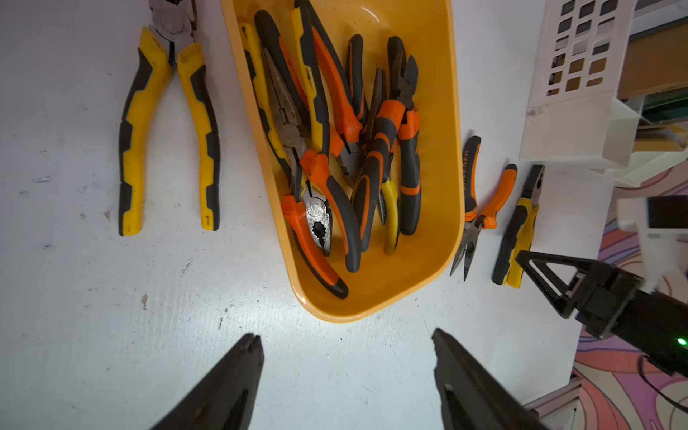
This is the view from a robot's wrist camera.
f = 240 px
### What up/down adjustment of the end effector, in its own frame, centers it on the pliers @ (168, 48) in centimetres?
up 10.6

### How far ahead along the tool axis is the pliers @ (168, 48) from the TCP in centimetres?
11.8

### In this wrist-cam shot, is the pliers @ (168, 48) on the left or the right side of the fingers?
left

